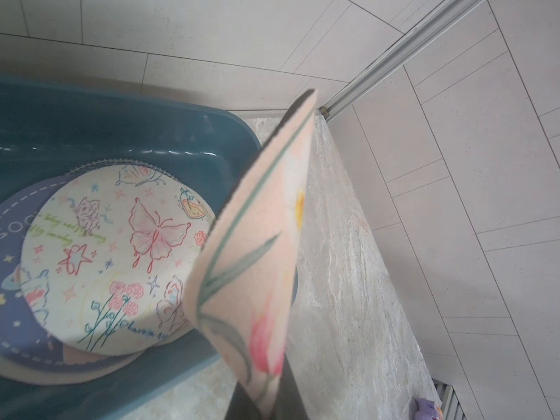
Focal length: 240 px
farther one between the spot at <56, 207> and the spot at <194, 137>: the spot at <194, 137>
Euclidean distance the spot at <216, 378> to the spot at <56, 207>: 0.23 m
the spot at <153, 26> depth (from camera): 0.23 m
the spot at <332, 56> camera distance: 0.42 m
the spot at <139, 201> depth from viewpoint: 0.25 m
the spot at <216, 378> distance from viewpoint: 0.26 m
